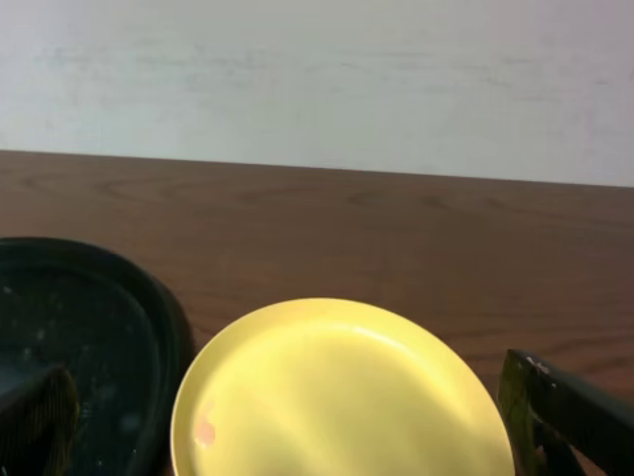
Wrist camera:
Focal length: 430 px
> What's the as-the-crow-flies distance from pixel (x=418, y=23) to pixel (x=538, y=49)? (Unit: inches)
5.6
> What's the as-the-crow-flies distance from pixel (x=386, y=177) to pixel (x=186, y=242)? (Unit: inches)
11.4
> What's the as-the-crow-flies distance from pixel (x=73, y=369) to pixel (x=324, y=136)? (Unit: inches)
16.6
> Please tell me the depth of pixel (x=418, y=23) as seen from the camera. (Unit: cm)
51.3
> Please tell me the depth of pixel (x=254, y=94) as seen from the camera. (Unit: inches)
22.3
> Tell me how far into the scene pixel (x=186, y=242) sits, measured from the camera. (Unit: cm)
43.4
